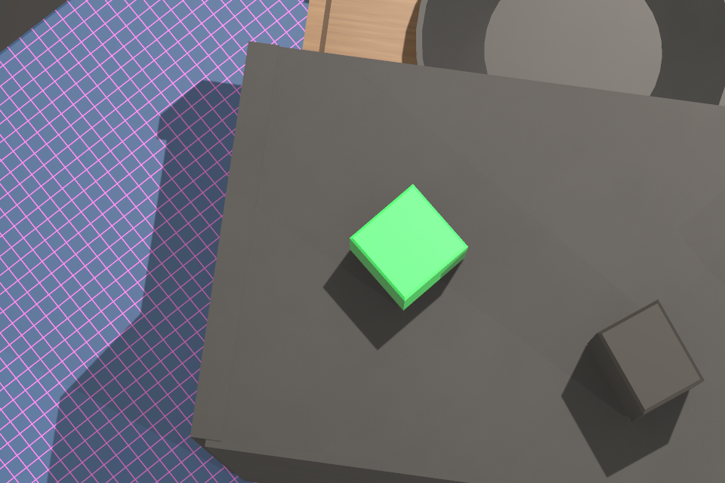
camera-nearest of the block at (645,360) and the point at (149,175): the block at (645,360)
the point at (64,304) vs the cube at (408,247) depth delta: 15 in
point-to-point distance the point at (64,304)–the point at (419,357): 16 in
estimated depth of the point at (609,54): 46 in
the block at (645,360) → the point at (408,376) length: 4 in
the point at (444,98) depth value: 43 in
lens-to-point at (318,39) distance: 44 in
